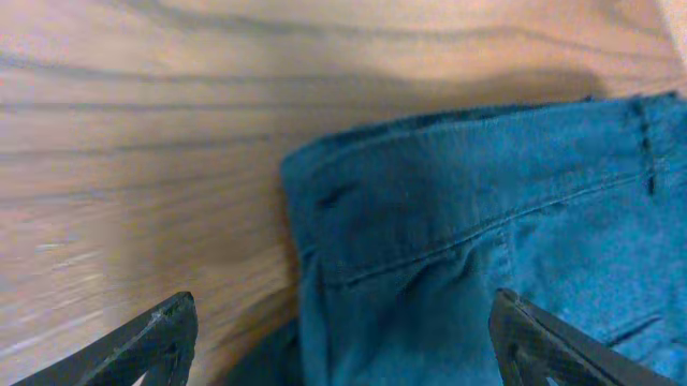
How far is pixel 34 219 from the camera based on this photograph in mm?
118

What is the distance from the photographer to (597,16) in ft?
0.828

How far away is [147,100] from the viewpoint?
138 millimetres

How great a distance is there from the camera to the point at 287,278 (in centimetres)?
14.3

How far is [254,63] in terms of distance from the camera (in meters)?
0.156

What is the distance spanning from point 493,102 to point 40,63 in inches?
8.35

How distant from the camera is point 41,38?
129mm

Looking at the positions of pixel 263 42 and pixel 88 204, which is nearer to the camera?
pixel 88 204

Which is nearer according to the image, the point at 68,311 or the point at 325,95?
the point at 68,311

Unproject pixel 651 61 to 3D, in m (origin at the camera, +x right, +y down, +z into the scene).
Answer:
(0.238, -0.100, 0.264)

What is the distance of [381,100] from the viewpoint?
0.574ft

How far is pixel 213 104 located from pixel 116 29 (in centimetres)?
4.7

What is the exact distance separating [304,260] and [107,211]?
74mm

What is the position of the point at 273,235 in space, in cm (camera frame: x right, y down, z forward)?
(-2.8, 1.8, 14.4)

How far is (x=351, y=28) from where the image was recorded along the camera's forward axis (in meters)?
0.177

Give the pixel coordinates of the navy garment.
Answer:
(484, 214)
